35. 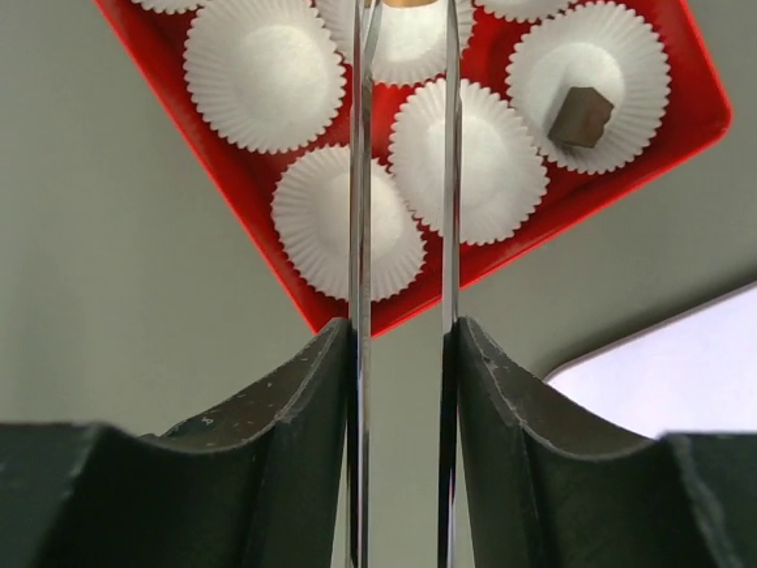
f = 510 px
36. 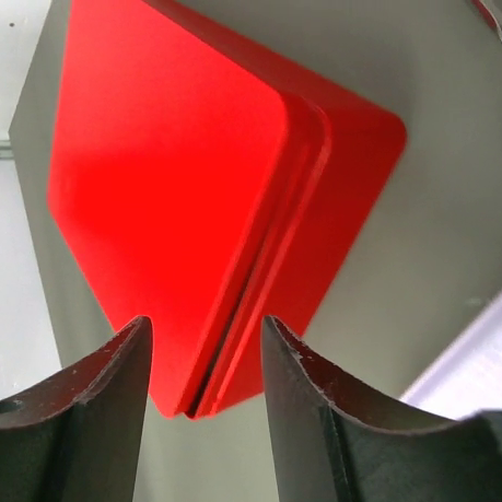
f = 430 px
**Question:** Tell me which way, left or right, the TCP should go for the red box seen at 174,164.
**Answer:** Left.

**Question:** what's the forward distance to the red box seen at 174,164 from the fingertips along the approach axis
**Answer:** Roughly 97 mm.

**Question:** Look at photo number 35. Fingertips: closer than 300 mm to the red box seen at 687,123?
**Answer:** Yep.

